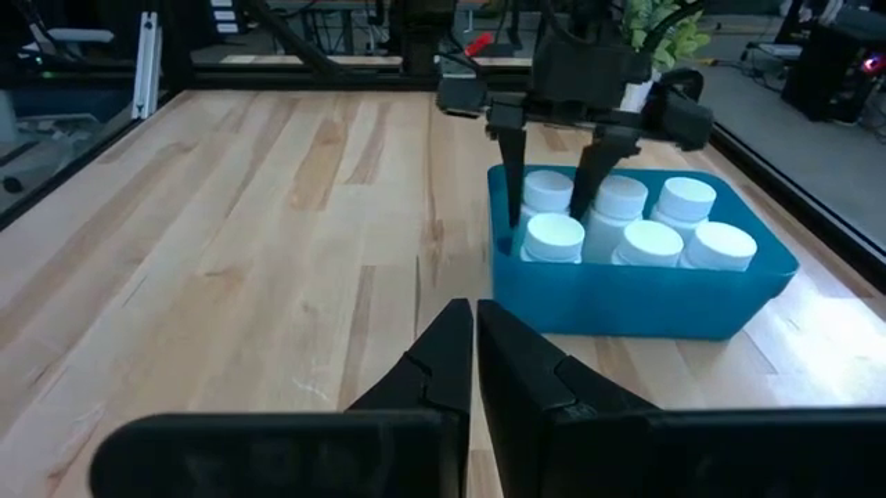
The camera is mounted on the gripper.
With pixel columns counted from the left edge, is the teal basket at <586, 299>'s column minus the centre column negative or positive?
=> positive
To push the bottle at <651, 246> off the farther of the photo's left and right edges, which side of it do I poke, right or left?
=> right
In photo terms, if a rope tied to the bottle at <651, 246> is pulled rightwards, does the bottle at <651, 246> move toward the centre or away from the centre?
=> away from the centre
